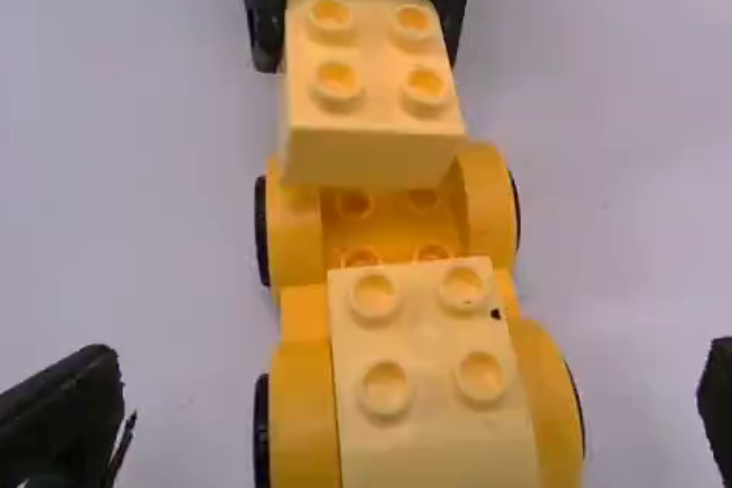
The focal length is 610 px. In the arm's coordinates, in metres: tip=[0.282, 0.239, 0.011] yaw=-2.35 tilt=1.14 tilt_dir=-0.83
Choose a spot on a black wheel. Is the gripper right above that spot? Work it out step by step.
Black wheel: at (264, 484)
Where the gripper would land: (407, 400)
Offset right in the picture ≈ -0.023 m
Offset up in the picture ≈ -0.010 m
Picture right, in the arm's axes = (cos(yaw), sin(yaw)) = (cos(-2.35), sin(-2.35)) = (-0.703, -0.711)
Picture up, in the arm's axes = (-sin(yaw), cos(yaw)) = (0.711, -0.703)
Move = offset right × picture right + offset up × picture up = -0.023 × (-0.703, -0.711) + (-0.010) × (0.711, -0.703) = (0.009, 0.023) m
New position = tip + move = (0.282, 0.239) + (0.009, 0.023) = (0.291, 0.262) m
Distance to move = √(0.009² + 0.023²) = 0.025 m
Lined up (within 0.02 m)? 0.025 ≥ 0.02, so no
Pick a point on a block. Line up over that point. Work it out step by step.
Block: at (372, 122)
Where the gripper would land: (407, 400)
Offset right in the picture ≈ -0.009 m
Offset up in the picture ≈ 0.042 m
Picture right, in the arm's axes = (cos(yaw), sin(yaw)) = (cos(-2.35), sin(-2.35)) = (-0.703, -0.711)
Picture up, in the arm's axes = (-sin(yaw), cos(yaw)) = (0.711, -0.703)
Move = offset right × picture right + offset up × picture up = -0.009 × (-0.703, -0.711) + 0.042 × (0.711, -0.703) = (0.036, -0.023) m
New position = tip + move = (0.282, 0.239) + (0.036, -0.023) = (0.318, 0.216) m
Distance to move = √(0.036² + (-0.023)²) = 0.043 m
Lined up before the move (within 0.02 m)? 0.043 ≥ 0.02, so no
